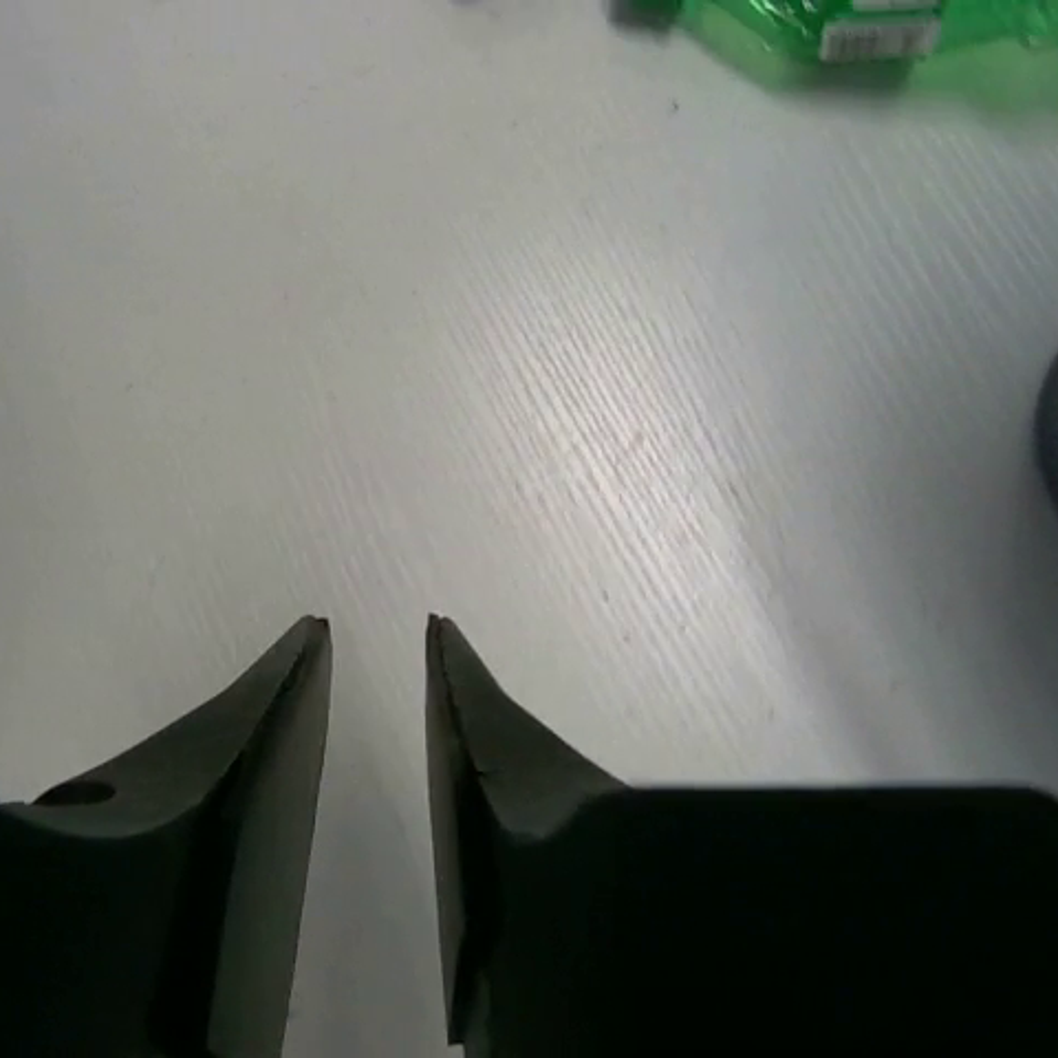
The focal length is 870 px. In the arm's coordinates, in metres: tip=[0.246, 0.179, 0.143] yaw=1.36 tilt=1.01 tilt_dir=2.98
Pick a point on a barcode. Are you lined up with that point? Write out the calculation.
Barcode: pixel (849, 42)
Spot straight below the gripper: (428, 643)
Gap right in the image ≈ 0.128 m
Gap up in the image ≈ 0.179 m
Image right, in the arm's axes = (cos(yaw), sin(yaw)) = (cos(1.36), sin(1.36)) = (0.209, 0.978)
Image up, in the arm's axes = (-sin(yaw), cos(yaw)) = (-0.978, 0.209)
Move = gap right * image right + gap up * image up = 0.128 * (0.209, 0.978) + 0.179 * (-0.978, 0.209) = (-0.148, 0.163) m
Target = tip + move = (0.246, 0.179) + (-0.148, 0.163) = (0.098, 0.342) m
Length of the move = sqrt((-0.148)^2 + 0.163^2) = 0.220 m
Lined up (within 0.02 m)? 0.220 >= 0.02, so no
